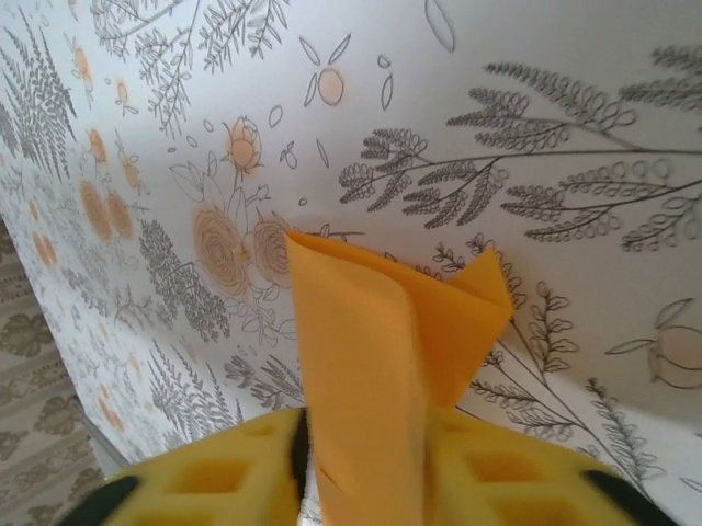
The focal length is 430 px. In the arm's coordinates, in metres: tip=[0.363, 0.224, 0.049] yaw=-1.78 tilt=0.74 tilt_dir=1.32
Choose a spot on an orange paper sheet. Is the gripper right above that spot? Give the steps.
Orange paper sheet: pixel (396, 340)
Where the gripper would land: (426, 369)
Error right in the picture ~ -0.011 m
Error up in the picture ~ 0.004 m
Picture right, in the arm's axes = (cos(yaw), sin(yaw)) = (cos(-1.78), sin(-1.78)) = (-0.208, -0.978)
Picture up, in the arm's axes = (-sin(yaw), cos(yaw)) = (0.978, -0.208)
Move = error right * picture right + error up * picture up = -0.011 * (-0.208, -0.978) + 0.004 * (0.978, -0.208) = (0.006, 0.010) m
Target = tip + move = (0.363, 0.224) + (0.006, 0.010) = (0.369, 0.234) m
Length of the move = sqrt(0.006**2 + 0.010**2) = 0.012 m
Lined up (within 0.02 m)? 0.012 < 0.02, so yes
